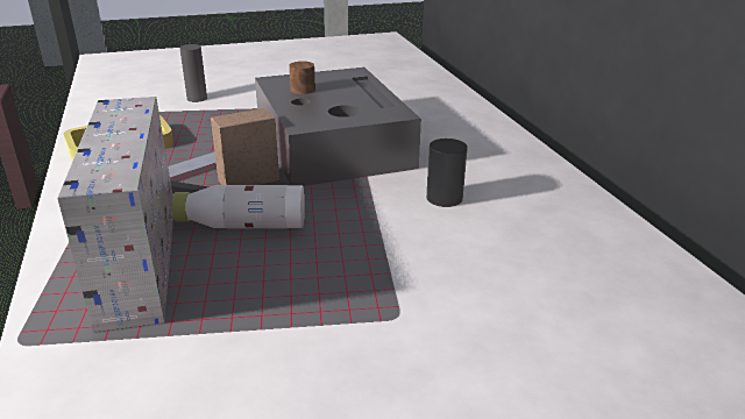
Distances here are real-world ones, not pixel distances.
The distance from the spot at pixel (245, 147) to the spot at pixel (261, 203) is 10 cm.
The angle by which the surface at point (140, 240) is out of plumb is 0 degrees.
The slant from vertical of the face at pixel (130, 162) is 90 degrees.
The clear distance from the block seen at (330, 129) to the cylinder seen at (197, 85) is 13 cm.
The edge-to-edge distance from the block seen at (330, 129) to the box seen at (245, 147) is 1 cm.
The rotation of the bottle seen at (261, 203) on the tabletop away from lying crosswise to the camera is 1 degree.
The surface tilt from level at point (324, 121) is 1 degree.
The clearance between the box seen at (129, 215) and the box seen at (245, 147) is 6 cm.
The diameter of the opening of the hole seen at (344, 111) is 4 cm.
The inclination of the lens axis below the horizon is 30 degrees.
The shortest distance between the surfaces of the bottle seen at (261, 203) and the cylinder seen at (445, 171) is 14 cm.
